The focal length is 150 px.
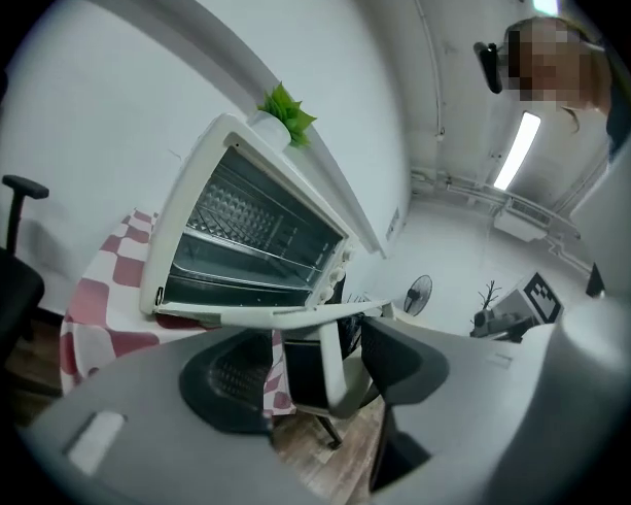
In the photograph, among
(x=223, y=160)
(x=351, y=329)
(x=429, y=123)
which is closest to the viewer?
(x=223, y=160)

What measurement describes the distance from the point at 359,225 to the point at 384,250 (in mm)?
1014

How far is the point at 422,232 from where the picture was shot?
2726 millimetres

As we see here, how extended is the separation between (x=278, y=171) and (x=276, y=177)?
11 millimetres

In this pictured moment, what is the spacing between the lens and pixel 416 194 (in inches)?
115.94

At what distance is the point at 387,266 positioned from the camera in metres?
2.92

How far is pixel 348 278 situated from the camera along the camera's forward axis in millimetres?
2113

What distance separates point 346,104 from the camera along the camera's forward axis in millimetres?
792

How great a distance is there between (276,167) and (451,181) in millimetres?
3100

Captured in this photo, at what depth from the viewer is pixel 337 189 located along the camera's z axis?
4.189ft

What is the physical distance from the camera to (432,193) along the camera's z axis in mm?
2639

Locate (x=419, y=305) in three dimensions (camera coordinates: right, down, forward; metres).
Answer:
(1.719, 0.890, 2.251)

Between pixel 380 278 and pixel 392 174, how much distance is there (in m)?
1.92

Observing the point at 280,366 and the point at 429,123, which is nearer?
the point at 280,366

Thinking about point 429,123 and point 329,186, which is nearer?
point 329,186

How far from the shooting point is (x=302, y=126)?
269 millimetres

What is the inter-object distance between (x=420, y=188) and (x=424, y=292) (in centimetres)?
205.4

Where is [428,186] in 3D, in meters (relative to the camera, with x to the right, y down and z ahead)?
(2.233, -1.289, 2.527)

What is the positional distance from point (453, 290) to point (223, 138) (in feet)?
10.74

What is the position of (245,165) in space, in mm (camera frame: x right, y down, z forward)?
(-89, -110, 171)

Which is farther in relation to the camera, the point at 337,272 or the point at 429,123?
the point at 429,123

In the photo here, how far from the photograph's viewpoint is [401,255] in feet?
9.28

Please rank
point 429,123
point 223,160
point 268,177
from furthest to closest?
point 429,123 → point 268,177 → point 223,160
